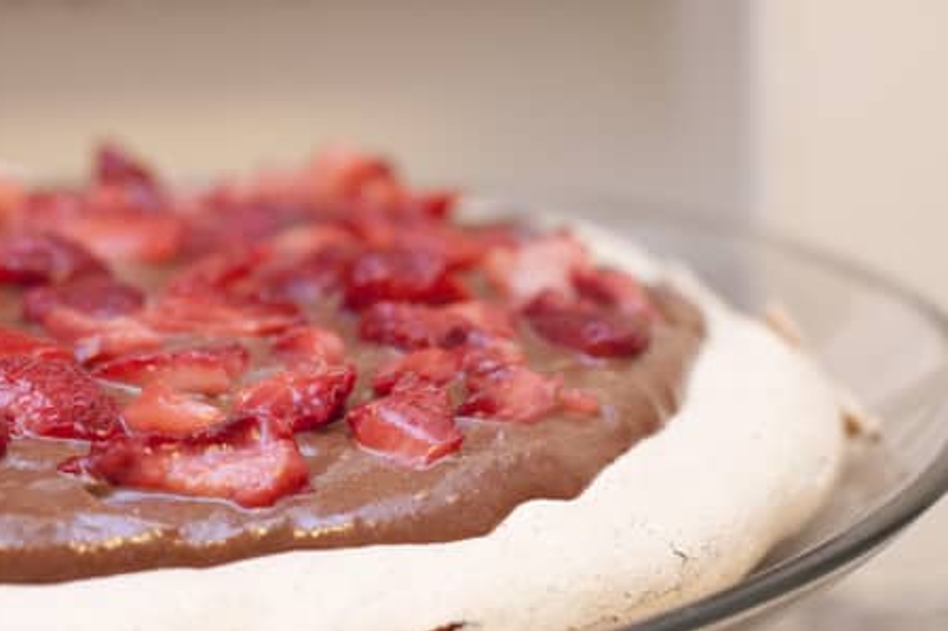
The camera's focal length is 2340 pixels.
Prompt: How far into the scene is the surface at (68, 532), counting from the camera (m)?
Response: 0.32 m.

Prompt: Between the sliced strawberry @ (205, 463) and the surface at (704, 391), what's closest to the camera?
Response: The sliced strawberry @ (205, 463).

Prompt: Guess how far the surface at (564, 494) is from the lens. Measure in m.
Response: 0.35 m.

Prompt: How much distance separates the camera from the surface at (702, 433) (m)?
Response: 0.38 m.

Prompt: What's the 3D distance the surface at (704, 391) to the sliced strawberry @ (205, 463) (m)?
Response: 0.10 m.

